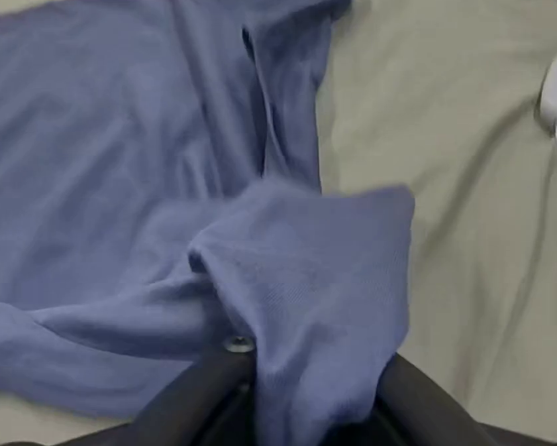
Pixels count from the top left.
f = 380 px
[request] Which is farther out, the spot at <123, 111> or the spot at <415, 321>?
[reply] spot at <123, 111>
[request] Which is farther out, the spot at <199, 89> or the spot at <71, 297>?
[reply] spot at <199, 89>
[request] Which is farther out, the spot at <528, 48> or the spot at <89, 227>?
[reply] spot at <528, 48>
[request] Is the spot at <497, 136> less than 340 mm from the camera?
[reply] Yes.
